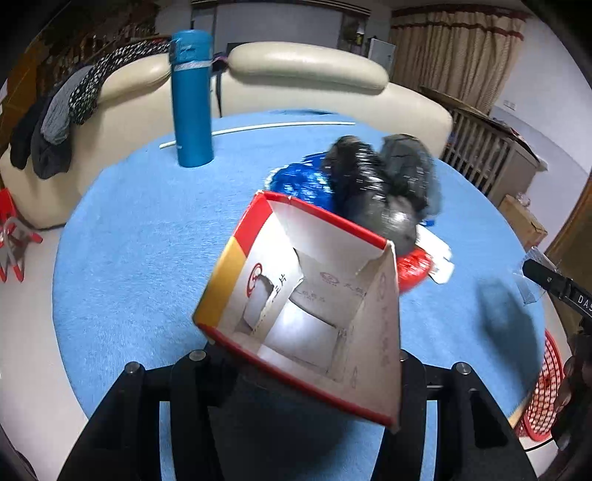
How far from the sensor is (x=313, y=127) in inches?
21.19

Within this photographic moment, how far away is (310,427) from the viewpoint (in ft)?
0.38

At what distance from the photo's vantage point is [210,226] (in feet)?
0.78

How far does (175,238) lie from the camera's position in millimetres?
218

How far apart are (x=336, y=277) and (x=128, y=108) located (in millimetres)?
918

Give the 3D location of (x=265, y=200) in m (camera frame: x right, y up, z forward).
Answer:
(-0.013, 0.023, 0.096)

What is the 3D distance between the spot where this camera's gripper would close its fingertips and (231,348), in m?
0.07

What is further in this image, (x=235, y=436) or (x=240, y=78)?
(x=240, y=78)

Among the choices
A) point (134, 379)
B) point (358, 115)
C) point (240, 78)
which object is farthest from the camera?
point (358, 115)

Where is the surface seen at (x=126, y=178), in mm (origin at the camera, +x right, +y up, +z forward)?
(-290, 130, 297)

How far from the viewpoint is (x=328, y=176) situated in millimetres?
185

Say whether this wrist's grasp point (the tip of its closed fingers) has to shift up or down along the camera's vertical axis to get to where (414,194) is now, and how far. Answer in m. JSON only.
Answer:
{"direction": "up", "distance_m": 0.081}

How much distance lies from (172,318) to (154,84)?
0.80 meters

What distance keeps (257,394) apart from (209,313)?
0.299 feet

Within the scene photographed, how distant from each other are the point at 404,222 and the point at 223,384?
0.14 m

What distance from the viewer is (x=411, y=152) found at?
0.16 m

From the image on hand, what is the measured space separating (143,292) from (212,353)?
0.436 ft

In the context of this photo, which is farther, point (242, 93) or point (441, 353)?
point (242, 93)

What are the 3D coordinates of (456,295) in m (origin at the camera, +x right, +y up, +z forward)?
(0.181, -0.046, 0.206)

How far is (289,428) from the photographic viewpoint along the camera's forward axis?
115mm

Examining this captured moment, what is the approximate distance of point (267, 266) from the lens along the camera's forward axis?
0.10 m

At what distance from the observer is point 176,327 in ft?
0.50

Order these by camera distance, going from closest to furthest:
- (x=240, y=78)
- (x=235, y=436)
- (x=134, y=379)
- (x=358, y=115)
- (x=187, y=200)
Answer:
(x=134, y=379) → (x=235, y=436) → (x=187, y=200) → (x=240, y=78) → (x=358, y=115)

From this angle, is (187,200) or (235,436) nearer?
(235,436)

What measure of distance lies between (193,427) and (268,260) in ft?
0.25

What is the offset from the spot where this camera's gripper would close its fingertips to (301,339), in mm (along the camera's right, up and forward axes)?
(4, -19, 7)

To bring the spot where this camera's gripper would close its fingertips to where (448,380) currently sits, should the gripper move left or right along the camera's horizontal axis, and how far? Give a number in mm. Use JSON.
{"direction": "right", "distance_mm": 59}
